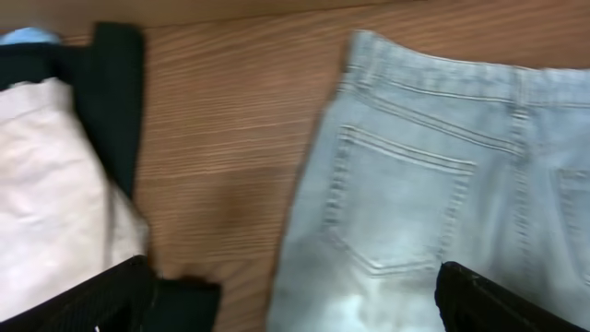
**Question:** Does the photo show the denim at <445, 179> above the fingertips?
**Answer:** yes

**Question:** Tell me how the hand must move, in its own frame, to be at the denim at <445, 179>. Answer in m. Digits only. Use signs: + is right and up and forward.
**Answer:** [0.151, -0.072, 0.196]

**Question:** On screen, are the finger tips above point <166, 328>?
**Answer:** yes

